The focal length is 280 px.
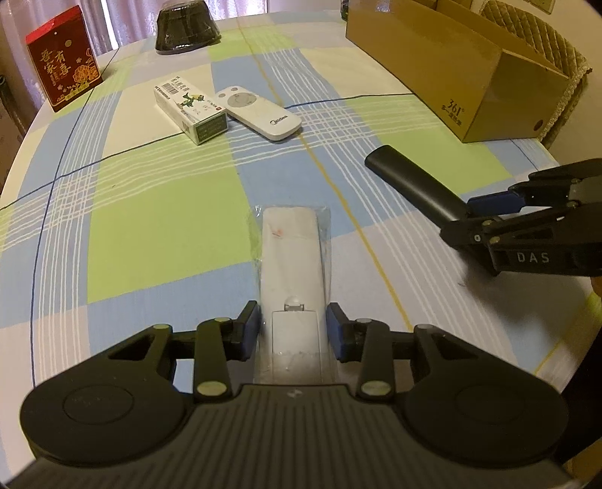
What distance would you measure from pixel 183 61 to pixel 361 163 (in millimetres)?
352

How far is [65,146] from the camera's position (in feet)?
0.869

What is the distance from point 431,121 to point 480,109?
7.1cm

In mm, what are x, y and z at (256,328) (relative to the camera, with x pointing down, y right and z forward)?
(44, -19, 134)

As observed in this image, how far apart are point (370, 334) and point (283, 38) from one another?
51.5cm

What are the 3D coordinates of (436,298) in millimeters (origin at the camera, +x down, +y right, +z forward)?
(42, 100, 178)

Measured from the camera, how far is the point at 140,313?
167 millimetres

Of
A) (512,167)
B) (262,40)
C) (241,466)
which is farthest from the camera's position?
(262,40)

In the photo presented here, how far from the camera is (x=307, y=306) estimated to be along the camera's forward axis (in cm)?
15.2

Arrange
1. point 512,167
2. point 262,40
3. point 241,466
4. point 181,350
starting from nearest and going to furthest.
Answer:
point 241,466 → point 181,350 → point 512,167 → point 262,40

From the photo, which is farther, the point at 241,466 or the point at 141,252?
the point at 141,252

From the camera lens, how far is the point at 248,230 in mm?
205

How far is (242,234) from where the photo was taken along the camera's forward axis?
0.203 meters

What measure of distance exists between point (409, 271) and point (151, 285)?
18.4cm

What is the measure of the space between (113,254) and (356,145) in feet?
0.783

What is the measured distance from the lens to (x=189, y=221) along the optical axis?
208mm

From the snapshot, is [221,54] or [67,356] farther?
[221,54]

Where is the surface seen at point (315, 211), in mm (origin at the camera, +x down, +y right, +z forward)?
(-20, 15, 200)

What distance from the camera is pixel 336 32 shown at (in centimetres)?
44.4

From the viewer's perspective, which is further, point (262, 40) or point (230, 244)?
point (262, 40)

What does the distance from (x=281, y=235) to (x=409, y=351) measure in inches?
4.35

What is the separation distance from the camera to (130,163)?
0.244 m

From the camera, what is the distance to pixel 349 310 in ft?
0.573
